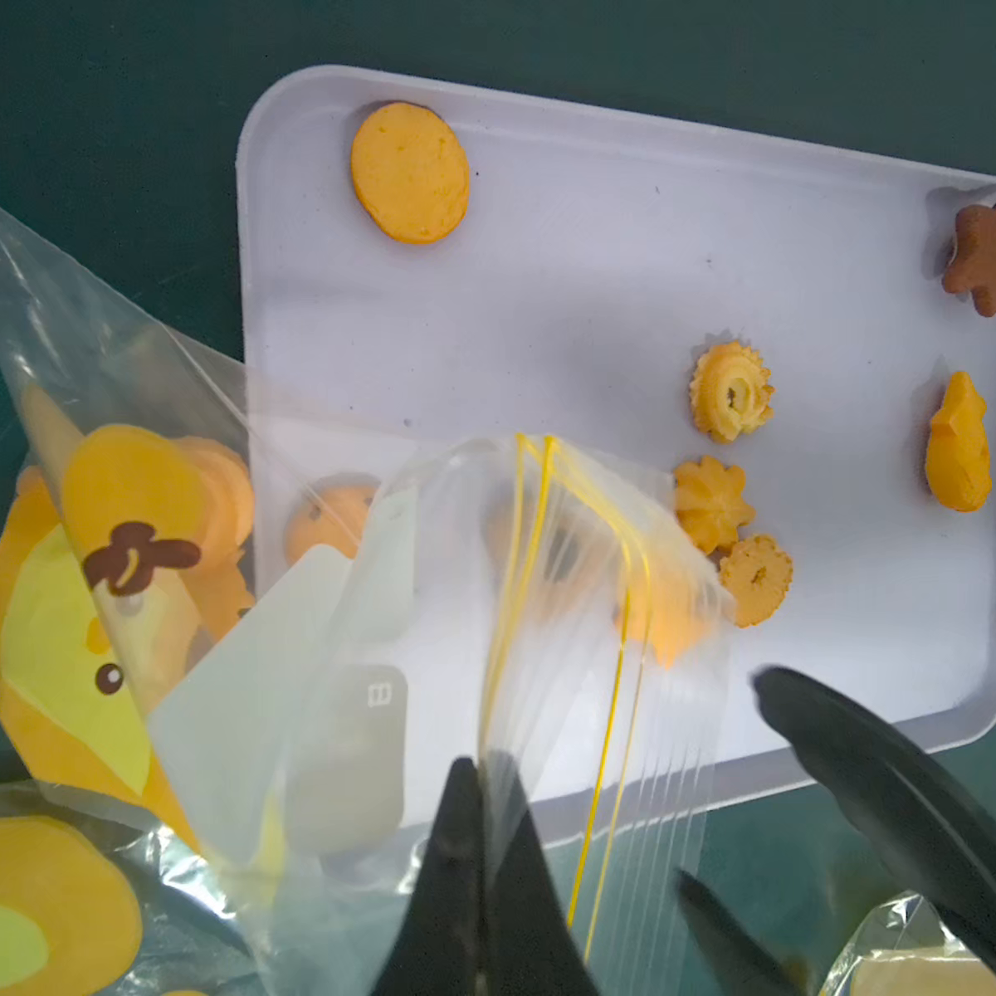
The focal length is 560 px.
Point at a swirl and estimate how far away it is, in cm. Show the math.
Location: (731, 392)
Opposite edges: (721, 345), (740, 435)
Apparent size = √((740 - 721)² + (435 - 345)²) = 92 px
Real size ≈ 3.7 cm
Depth = focal length · real size / apparent size = 560 · 3.7 / 92 = 22.5 cm
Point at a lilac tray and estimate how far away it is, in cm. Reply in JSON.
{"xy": [554, 285], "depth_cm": 21.6}
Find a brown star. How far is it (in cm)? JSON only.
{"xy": [988, 251], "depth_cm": 26.3}
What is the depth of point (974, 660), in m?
0.302
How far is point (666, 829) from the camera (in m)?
0.249
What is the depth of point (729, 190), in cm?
23.5
